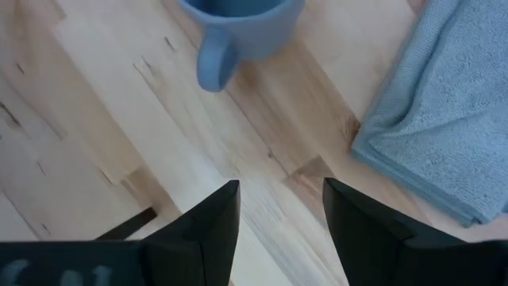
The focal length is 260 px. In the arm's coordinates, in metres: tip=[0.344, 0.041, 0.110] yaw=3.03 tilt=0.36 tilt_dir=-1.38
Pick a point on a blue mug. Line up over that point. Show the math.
Blue mug: at (237, 23)
Going straight down, the gripper lands at: (283, 166)
Offset right in the image ≈ -0.021 m
Offset up in the image ≈ 0.079 m
Image right, in the arm's axes = (cos(yaw), sin(yaw)) = (cos(3.03), sin(3.03)) = (-0.994, 0.111)
Image up, in the arm's axes = (-sin(yaw), cos(yaw)) = (-0.111, -0.994)
Move = offset right × image right + offset up × image up = -0.021 × (-0.994, 0.111) + 0.079 × (-0.111, -0.994) = (0.012, -0.081) m
Target = tip + move = (0.344, 0.041) + (0.012, -0.081) = (0.356, -0.040) m
Length of the move = √(0.012² + (-0.081)²) = 0.082 m
Lined up already (within 0.02 m)? 0.082 ≥ 0.02, so no
